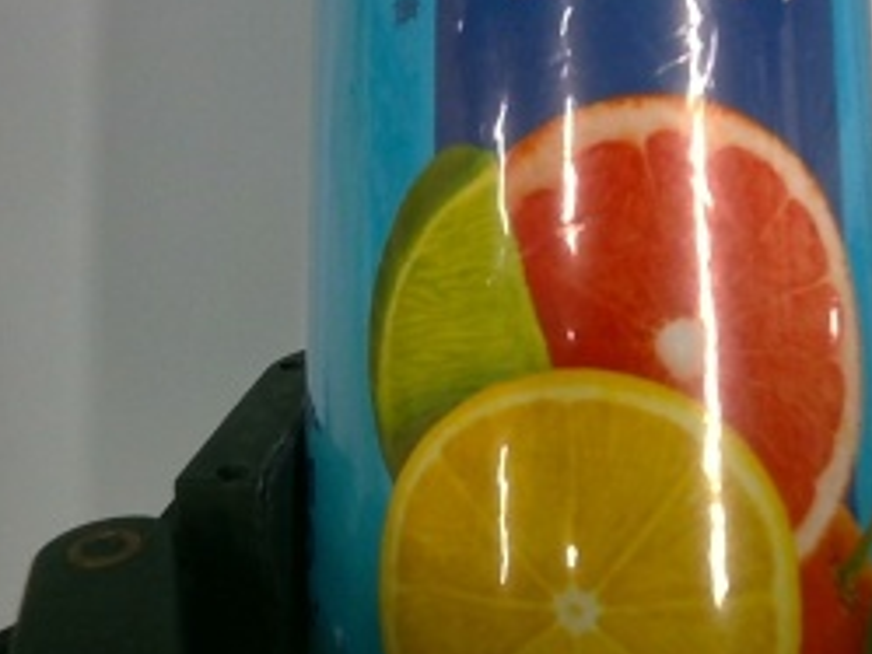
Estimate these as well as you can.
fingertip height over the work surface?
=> 14.1 centimetres
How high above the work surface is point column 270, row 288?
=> 0.0 centimetres
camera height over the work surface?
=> 24.1 centimetres
